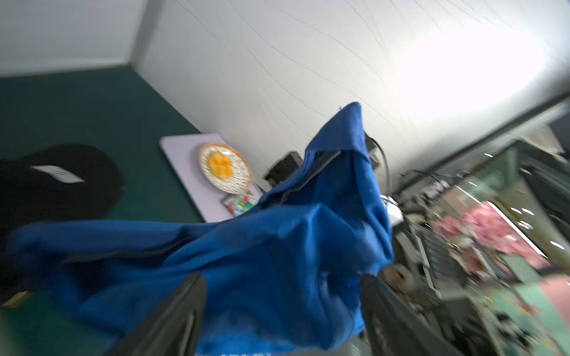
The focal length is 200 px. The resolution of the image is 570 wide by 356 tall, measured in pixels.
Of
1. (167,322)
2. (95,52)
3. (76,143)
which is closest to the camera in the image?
(167,322)

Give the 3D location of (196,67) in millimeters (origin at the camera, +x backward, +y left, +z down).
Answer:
(-700, 297, -343)

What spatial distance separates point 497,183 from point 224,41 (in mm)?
958

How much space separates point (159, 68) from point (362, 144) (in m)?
0.853

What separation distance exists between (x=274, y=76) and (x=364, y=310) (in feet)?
2.221

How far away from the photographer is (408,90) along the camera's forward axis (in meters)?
0.602

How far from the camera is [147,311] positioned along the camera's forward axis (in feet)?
0.358

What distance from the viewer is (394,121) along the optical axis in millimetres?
650

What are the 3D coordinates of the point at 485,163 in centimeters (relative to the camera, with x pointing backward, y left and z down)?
(-51.7, -52.8, -2.0)

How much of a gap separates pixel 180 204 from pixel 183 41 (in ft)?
1.678

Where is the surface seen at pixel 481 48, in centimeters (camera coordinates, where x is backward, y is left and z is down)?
(-52.4, -52.5, -30.2)

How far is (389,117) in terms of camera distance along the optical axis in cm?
64.9

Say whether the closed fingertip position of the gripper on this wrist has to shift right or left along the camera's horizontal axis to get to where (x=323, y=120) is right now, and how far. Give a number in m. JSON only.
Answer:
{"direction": "right", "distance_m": 0.146}

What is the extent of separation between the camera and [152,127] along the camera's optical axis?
62.2cm

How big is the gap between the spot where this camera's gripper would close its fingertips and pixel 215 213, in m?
0.549

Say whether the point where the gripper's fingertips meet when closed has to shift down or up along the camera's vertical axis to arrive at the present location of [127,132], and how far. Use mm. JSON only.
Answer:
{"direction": "up", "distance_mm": 153}

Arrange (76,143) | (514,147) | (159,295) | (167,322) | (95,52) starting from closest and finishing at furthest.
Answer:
(167,322), (159,295), (76,143), (514,147), (95,52)

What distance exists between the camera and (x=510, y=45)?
508 mm

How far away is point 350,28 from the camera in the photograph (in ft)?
1.852

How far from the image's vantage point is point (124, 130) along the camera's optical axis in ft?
1.814

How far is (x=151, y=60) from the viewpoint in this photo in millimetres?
723

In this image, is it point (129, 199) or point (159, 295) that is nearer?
point (159, 295)

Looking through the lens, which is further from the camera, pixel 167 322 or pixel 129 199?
pixel 129 199

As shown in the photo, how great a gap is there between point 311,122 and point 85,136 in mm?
628

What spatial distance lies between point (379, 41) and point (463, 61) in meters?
0.231

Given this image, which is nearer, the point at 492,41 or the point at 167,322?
the point at 167,322

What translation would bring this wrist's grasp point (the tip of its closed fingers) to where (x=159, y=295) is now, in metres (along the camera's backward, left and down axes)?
(-0.016, 0.068, 0.014)
